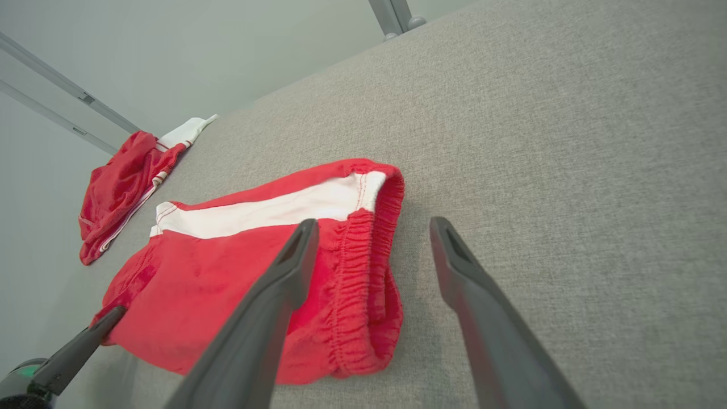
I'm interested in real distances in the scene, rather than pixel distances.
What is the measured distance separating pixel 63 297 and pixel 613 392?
690mm

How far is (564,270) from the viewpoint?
0.13 meters

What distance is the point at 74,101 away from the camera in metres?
0.82

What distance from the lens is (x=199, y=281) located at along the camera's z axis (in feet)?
0.77

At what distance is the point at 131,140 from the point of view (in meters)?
0.52

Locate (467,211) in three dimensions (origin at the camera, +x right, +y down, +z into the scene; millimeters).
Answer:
(63, 5, 169)

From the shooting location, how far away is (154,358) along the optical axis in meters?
0.22

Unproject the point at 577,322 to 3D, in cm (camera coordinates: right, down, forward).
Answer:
(9.6, 5.4, 12.3)

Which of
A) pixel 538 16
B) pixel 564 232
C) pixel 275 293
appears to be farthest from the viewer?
pixel 538 16

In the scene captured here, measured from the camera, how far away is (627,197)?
135mm

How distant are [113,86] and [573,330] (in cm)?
115.5

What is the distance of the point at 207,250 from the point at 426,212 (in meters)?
0.20

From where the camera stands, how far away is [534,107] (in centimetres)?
18.3

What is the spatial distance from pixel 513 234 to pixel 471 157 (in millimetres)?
59

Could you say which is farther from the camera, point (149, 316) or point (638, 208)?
point (149, 316)

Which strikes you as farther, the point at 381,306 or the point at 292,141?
the point at 292,141

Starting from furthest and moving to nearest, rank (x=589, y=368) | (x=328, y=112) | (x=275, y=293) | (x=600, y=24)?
(x=328, y=112) → (x=600, y=24) → (x=589, y=368) → (x=275, y=293)

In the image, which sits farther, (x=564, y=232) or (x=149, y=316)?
(x=149, y=316)

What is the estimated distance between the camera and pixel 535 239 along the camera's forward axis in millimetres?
146

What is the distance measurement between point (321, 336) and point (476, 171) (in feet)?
0.43

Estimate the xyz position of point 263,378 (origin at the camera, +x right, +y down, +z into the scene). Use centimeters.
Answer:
(-2.3, 4.0, 6.3)

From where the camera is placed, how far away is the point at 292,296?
82mm

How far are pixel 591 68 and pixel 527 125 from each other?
0.191ft
